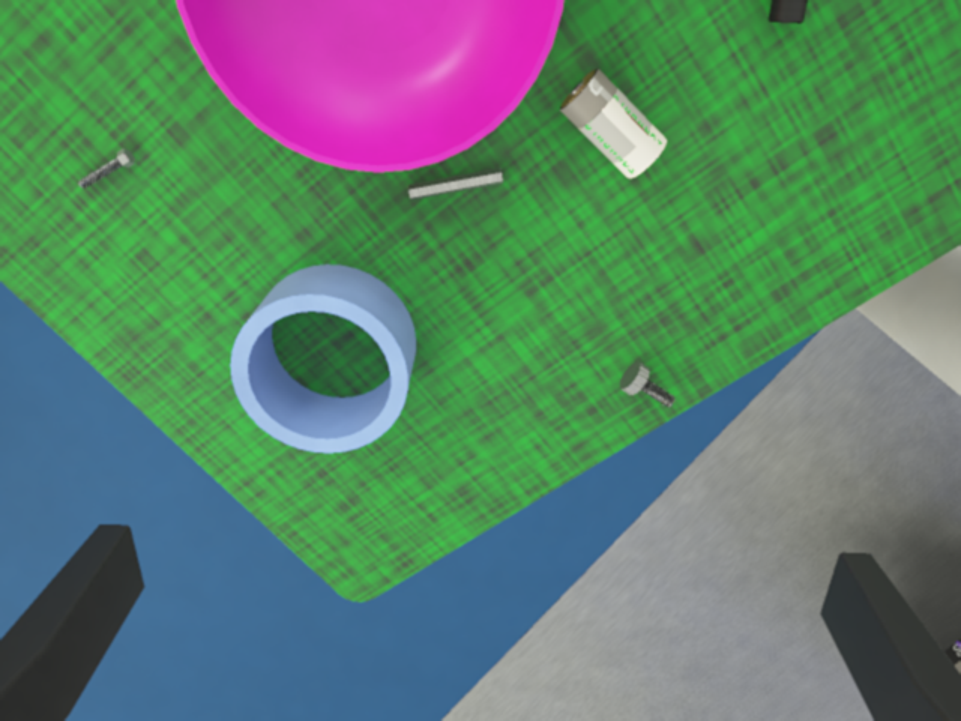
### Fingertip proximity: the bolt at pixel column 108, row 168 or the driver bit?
driver bit

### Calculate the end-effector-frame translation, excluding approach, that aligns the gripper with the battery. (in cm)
right by 5.6 / up by 1.7

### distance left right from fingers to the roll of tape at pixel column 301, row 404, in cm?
left by 11.3

